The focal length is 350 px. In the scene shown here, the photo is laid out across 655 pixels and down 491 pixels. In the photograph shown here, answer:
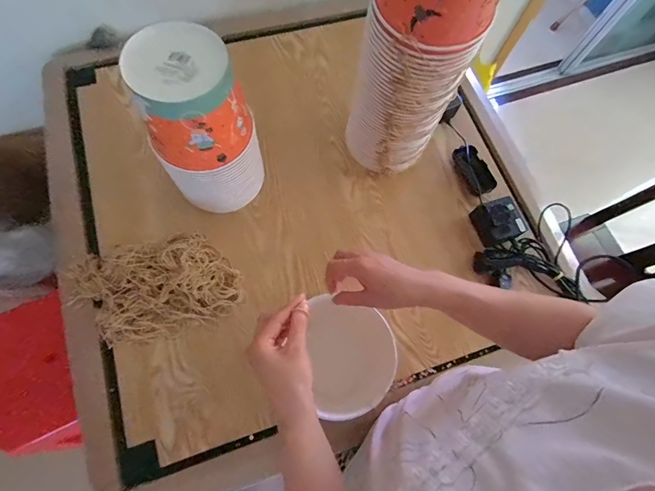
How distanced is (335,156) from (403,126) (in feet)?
0.633

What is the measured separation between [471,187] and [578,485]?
578 mm

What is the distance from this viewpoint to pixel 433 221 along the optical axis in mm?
694

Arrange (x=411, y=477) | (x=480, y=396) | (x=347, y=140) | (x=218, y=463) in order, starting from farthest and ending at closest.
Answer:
1. (x=347, y=140)
2. (x=218, y=463)
3. (x=480, y=396)
4. (x=411, y=477)

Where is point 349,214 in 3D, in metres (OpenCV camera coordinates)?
(0.043, -0.061, 0.696)

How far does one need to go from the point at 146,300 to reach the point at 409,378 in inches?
18.23

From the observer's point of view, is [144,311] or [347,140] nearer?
[144,311]

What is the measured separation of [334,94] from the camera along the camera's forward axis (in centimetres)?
77.8

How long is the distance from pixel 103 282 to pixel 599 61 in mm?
2408

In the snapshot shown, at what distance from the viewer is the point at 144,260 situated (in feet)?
1.942

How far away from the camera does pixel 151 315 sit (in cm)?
58.4

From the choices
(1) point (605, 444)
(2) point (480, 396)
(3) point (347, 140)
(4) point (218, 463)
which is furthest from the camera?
(3) point (347, 140)

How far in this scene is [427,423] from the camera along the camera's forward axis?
1.267 feet

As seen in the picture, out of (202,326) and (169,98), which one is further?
(202,326)

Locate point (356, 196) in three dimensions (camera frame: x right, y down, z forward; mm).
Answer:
(58, -98, 706)

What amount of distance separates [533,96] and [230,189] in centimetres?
193.6

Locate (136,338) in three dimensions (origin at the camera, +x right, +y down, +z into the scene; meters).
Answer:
(-0.313, 0.153, 0.580)

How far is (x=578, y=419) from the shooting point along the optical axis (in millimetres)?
253

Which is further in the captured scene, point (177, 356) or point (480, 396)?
point (177, 356)

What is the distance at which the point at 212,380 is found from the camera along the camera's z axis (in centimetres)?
59.3

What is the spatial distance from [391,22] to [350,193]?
0.324 metres

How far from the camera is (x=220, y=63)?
0.448 metres

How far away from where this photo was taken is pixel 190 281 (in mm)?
579
